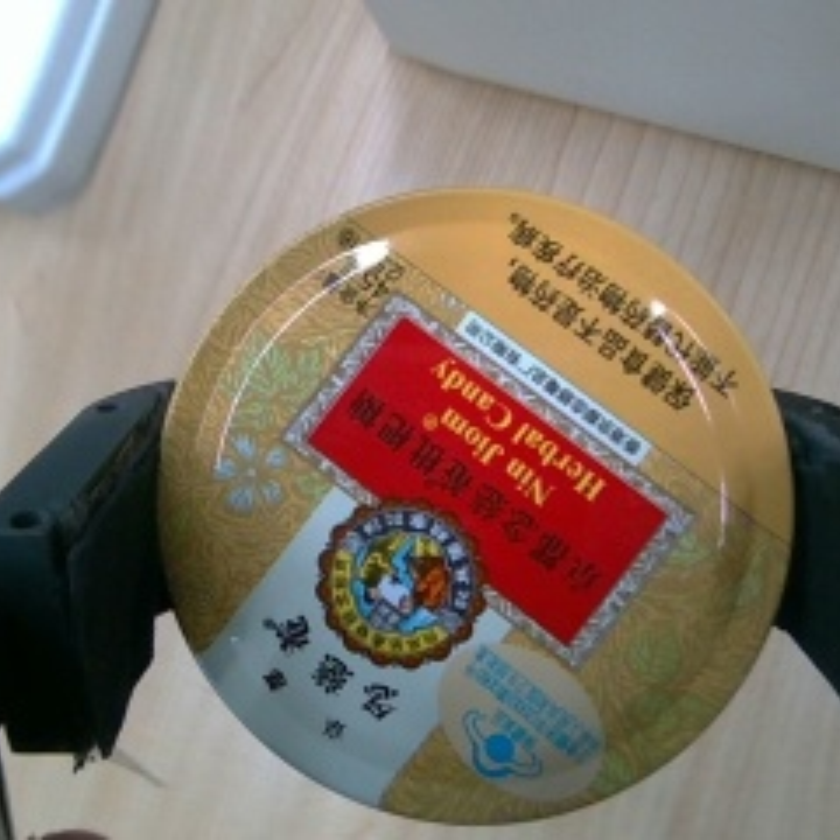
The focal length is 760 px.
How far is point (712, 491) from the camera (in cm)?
8.1
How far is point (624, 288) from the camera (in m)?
0.081
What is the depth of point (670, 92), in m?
0.175
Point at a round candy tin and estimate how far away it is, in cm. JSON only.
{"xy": [477, 463], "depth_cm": 8.2}
